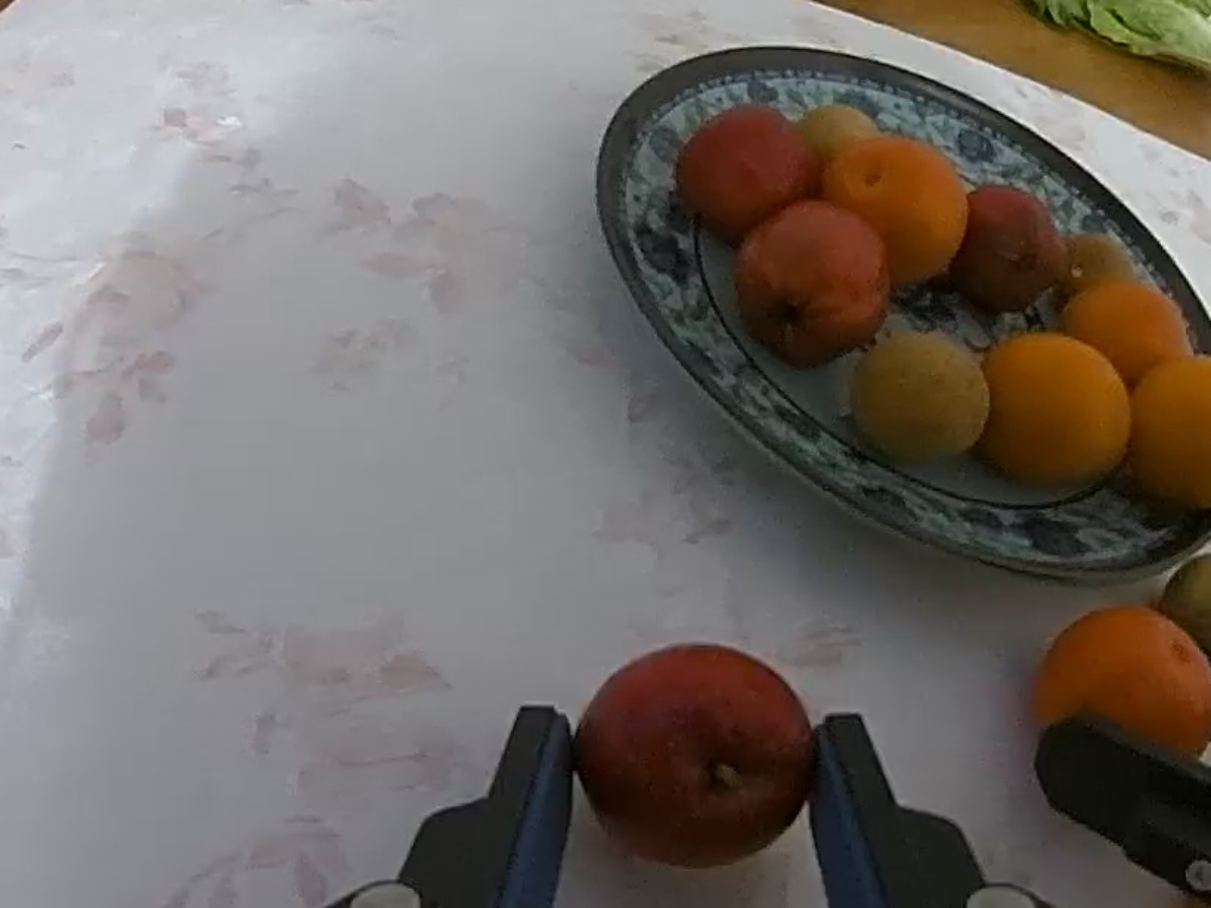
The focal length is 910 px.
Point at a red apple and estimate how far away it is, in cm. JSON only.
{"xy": [694, 755], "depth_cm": 10.8}
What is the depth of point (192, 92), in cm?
19.5
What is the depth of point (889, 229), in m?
0.185
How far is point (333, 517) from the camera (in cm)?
14.7
